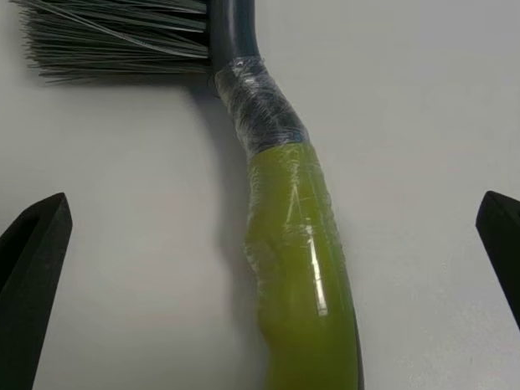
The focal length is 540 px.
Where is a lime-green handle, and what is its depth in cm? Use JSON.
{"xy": [294, 242], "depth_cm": 15.3}
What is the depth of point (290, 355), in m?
0.15
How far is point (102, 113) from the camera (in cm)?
19.5
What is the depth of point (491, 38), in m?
0.20
